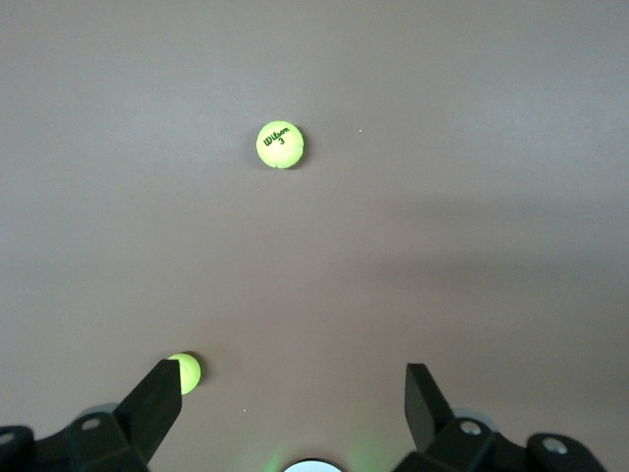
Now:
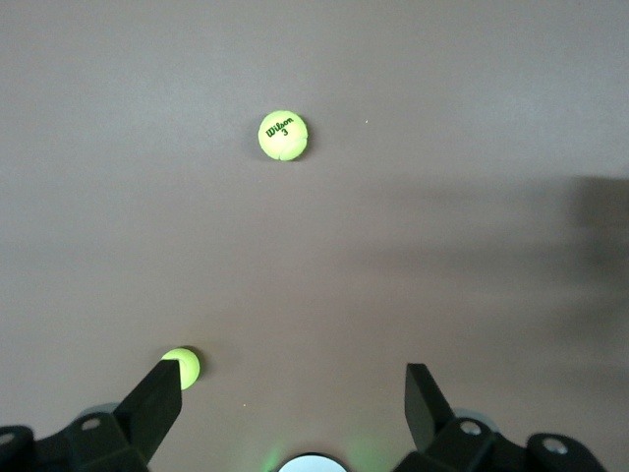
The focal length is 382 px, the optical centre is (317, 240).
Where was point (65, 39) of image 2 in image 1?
[72, 57]
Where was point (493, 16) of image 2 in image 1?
[479, 28]
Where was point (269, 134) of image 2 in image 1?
[267, 143]
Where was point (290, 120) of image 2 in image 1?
[286, 129]
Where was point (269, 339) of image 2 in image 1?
[269, 344]
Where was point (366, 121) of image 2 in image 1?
[359, 130]
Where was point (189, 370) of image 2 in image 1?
[190, 374]
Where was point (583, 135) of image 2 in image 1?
[570, 140]
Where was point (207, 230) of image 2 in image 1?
[208, 237]
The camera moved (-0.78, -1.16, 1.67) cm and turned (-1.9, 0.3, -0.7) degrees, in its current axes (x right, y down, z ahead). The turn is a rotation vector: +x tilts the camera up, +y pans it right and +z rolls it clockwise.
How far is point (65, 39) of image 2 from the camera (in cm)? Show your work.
In image 1: (72, 57)
Lens distortion: small
Corrected for the turn = (72, 57) rotated by (1.9, -0.3, 0.7) degrees = (67, 37)
Parallax in x = 67 - 65 = 2 px, too small to triangulate
Depth by eye ~ 55.4 cm
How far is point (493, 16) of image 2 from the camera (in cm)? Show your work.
In image 1: (479, 28)
Lens distortion: small
Corrected for the turn = (479, 28) rotated by (1.9, -0.3, 0.7) degrees = (482, 14)
Parallax in x = 482 - 493 = -11 px
Pixels from centre = 482 - 317 = 165 px
Depth = (focal length * move right - pixels from centre * move ahead) / parallax = (382 * (-0.78) - 165 * 1.67) / (-11) = (-297.96 - 275.55) / (-11) = -573.51 / (-11) = 52.1 cm
